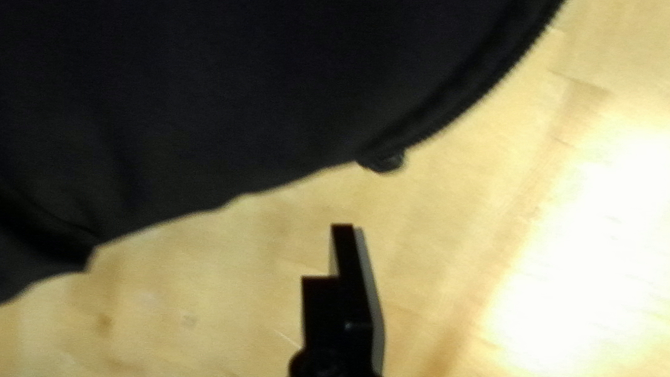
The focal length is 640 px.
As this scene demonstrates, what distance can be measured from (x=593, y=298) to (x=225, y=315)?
0.200 m

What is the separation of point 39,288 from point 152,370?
0.287 ft

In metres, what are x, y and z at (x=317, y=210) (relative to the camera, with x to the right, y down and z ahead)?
(-0.009, 0.011, 0.329)

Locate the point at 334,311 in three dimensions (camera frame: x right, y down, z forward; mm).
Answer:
(0, 24, 123)

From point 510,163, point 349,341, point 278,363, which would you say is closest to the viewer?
point 349,341

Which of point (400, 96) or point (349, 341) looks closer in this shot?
point (349, 341)

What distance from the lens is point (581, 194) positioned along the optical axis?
313mm

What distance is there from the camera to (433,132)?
0.588ft

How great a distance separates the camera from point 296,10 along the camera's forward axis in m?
0.164

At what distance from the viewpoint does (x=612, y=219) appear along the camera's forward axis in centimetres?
31.8

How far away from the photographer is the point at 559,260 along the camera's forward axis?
33.2 centimetres

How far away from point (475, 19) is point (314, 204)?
180 millimetres

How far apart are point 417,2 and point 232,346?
0.904 feet

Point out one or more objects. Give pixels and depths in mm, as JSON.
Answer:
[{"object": "sagging cloth", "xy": [210, 14], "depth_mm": 165}]

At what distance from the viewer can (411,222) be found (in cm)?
32.9

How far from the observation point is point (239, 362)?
38.8 cm

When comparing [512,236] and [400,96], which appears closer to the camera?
[400,96]

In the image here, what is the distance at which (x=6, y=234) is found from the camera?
19.9 cm
